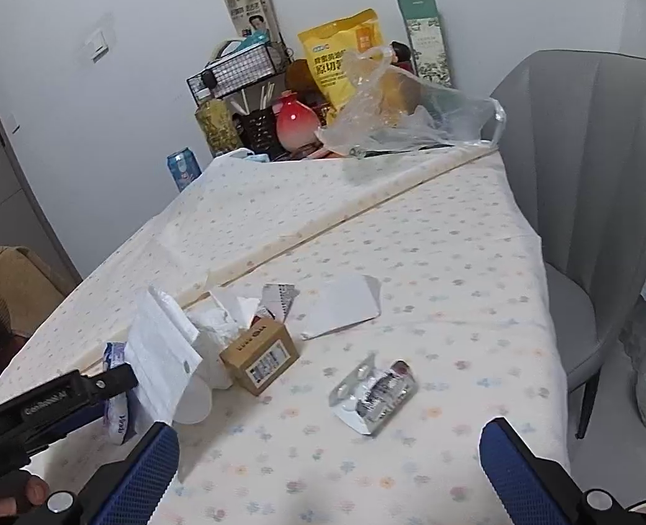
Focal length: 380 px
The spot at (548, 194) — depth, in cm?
69.0 cm from the camera.
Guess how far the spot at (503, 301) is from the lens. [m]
It's 0.259 m away.
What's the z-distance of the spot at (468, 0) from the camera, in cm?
78.1 cm.
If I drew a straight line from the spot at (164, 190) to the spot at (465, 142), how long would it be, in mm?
Around 1167 mm.
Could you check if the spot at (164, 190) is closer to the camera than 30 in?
No
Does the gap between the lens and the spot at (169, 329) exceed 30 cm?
No
